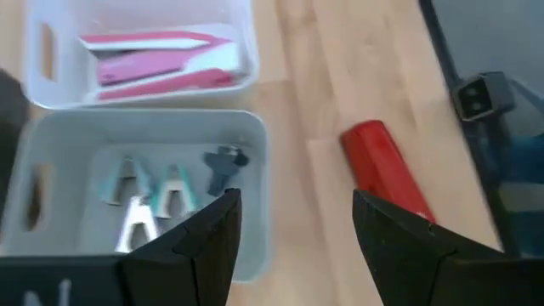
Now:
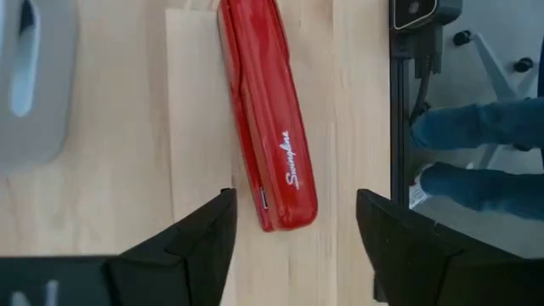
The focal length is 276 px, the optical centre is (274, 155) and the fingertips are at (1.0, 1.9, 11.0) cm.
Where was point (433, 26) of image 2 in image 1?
[498, 116]
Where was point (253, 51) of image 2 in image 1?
[383, 165]
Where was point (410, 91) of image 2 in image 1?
[490, 160]
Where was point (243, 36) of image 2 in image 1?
[374, 156]
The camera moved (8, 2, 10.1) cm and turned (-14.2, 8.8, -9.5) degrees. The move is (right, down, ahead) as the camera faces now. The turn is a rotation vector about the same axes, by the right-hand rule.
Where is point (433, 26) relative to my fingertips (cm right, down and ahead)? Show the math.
Match in image 1: (498, 116)
Lens distortion: small
Corrected for the turn = (498, 116) rotated by (14.2, -8.8, 9.5) degrees = (452, 84)
Disparity in y = 84 - 26 = 58 px
Pixels from centre = 84 - 155 = -71 px
Depth = (focal length * move down - pixels from centre * move ahead) / disparity = (276 * 2 - (-71) * 10.1) / 58 = (552 - (-717.1)) / 58 = 1269.1 / 58 = 21.9 cm
Right of the camera: about 12.8 cm
Down from the camera: about -10.4 cm
From the fingertips = (right, down, depth) - fingertips = (12.8, -10.4, 21.9) - (1.0, 1.9, 11.0) = (11.8, -12.3, 10.9) cm
Between the fingers? no
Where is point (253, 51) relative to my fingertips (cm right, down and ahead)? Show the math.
Match in image 1: (383, 165)
Lens distortion: small
Corrected for the turn = (383, 165) rotated by (14.2, -8.8, 9.5) degrees = (340, 111)
Disparity in x = 340 - 253 = 87 px
Pixels from centre = 340 - 274 = 66 px
Depth = (focal length * move right - pixels from centre * move ahead) / disparity = (276 * 8 - 66 * 10.1) / 87 = (2208 - 666.6) / 87 = 1541.4 / 87 = 17.7 cm
Right of the camera = (x - centre x) * depth / focal length = (253 - 274) * 17.7 / 276 = -1.3 cm
Down from the camera = (y - centre y) * depth / focal length = (51 - 155) * 17.7 / 276 = -6.7 cm
From the fingertips = (right, down, depth) - fingertips = (-1.3, -6.7, 17.7) - (1.0, 1.9, 11.0) = (-2.3, -8.6, 6.7) cm
Between the fingers? no
